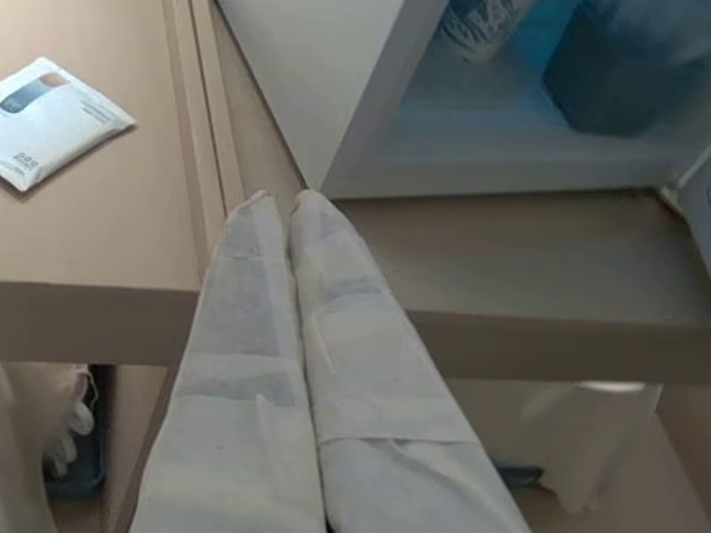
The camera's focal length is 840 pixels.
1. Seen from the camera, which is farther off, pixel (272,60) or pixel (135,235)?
pixel (272,60)
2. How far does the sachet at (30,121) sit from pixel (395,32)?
approximately 0.266 metres
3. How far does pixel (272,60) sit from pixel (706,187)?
approximately 0.372 metres
